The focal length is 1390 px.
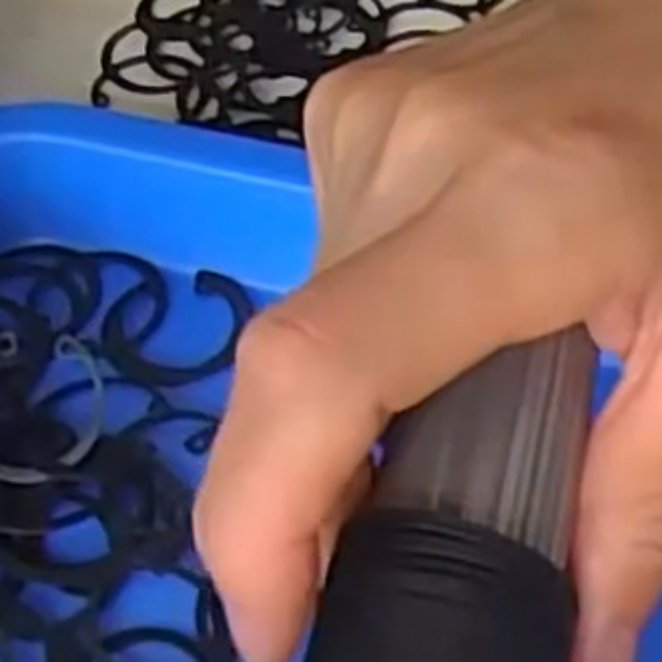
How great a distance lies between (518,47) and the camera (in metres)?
0.204

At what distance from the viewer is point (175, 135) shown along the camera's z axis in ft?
1.208

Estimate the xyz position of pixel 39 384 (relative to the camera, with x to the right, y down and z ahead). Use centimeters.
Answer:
(-7.2, 1.3, 35.6)

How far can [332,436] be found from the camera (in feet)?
0.559

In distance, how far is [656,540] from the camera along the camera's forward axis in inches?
7.94

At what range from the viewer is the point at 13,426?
1.141 ft

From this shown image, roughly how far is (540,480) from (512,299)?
0.037 metres

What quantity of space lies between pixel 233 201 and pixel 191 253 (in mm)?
21

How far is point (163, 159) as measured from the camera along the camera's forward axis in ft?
1.201

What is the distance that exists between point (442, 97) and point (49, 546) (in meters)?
0.172

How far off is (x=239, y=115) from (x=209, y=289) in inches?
2.81

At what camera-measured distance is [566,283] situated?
178mm

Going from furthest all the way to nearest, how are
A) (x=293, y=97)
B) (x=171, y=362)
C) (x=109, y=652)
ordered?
(x=293, y=97) > (x=171, y=362) > (x=109, y=652)

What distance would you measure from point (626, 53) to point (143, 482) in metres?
0.179

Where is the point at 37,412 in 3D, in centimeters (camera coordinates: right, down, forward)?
(-7.2, 1.9, 35.0)

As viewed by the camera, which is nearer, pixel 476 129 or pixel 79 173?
pixel 476 129

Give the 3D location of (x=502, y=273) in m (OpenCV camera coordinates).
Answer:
(0.022, -0.007, 0.174)

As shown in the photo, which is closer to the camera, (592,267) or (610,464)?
(592,267)

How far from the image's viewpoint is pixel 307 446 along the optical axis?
17.0cm

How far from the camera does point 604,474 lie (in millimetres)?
204

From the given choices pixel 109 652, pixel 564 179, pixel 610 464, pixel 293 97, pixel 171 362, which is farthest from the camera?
pixel 293 97

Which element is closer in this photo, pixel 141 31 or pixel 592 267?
pixel 592 267
